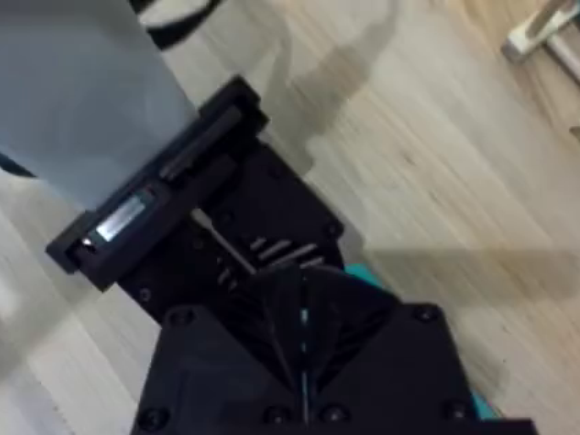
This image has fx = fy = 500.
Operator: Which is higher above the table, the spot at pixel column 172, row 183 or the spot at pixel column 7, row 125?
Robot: The spot at pixel column 7, row 125 is higher.
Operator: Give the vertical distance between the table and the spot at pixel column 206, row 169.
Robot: Its height is 0.137 metres.
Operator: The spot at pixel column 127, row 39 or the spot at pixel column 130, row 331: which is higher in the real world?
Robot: It's the spot at pixel column 127, row 39.
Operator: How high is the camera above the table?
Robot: The camera is at 0.324 metres.
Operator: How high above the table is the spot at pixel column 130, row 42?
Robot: It's 0.188 metres up.
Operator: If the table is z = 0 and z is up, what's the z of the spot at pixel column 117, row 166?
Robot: It's 0.155 metres up.
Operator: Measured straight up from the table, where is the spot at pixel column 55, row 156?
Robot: It's 0.178 metres up.
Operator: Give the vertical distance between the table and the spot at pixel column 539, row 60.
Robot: It's 0.000 metres up.
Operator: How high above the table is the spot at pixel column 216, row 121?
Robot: It's 0.139 metres up.
